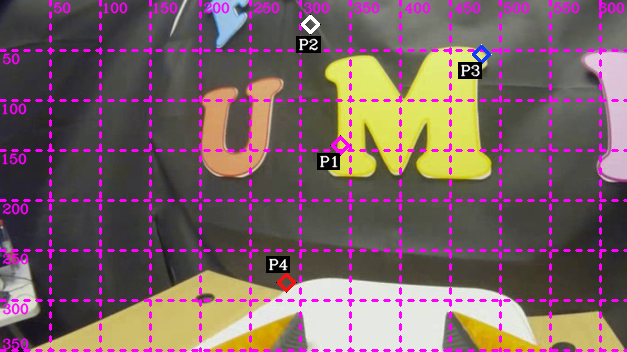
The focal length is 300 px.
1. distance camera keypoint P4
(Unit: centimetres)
73.2 cm.
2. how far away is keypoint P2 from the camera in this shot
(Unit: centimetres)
64.8 cm.
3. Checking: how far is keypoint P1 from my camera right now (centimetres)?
62.0 cm.
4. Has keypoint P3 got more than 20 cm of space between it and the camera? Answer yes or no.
Yes.
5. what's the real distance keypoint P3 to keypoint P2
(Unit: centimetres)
42.3 cm.
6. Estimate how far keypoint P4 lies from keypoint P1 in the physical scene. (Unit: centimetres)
43.3 cm.
